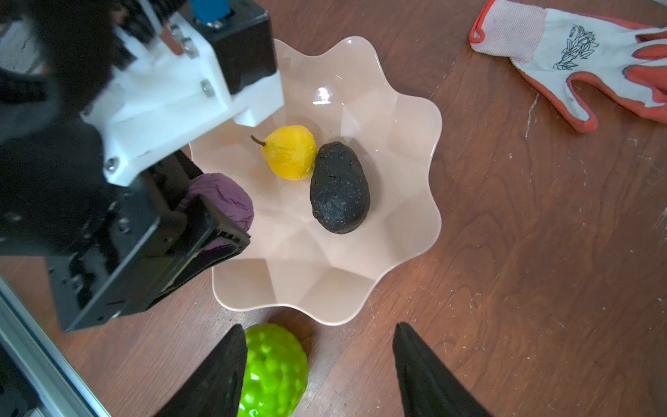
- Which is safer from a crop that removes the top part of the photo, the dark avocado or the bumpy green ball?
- The bumpy green ball.
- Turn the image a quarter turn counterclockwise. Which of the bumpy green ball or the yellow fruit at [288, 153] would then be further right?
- The bumpy green ball.
